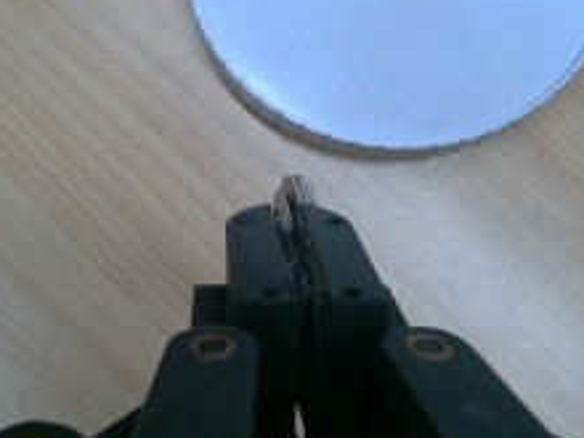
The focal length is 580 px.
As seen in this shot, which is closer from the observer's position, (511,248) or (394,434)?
(394,434)

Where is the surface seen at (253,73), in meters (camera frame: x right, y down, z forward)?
(-0.016, -0.057, 0.225)

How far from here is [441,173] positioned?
0.23m

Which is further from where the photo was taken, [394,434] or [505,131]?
[505,131]

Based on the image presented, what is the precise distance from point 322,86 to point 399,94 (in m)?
0.03

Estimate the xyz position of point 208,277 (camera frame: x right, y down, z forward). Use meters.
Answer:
(-0.033, 0.023, 0.226)

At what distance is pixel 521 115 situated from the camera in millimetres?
225

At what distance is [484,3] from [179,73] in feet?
0.41

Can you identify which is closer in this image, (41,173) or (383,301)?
(383,301)

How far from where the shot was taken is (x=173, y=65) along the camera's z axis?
9.37 inches

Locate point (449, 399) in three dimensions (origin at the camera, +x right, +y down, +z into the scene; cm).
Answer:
(1.6, 1.9, 6.3)

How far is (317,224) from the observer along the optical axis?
110 millimetres

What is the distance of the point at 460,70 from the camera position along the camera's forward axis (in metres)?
0.23

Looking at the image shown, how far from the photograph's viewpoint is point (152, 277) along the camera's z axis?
0.23 meters

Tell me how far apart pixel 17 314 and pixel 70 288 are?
0.02 meters

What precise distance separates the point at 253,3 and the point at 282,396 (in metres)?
0.19

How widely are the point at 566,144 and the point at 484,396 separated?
0.654 ft

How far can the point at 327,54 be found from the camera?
22.8cm

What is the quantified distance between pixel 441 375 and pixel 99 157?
0.20 metres

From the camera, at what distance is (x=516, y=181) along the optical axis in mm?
234

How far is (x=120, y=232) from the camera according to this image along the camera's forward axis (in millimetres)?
228
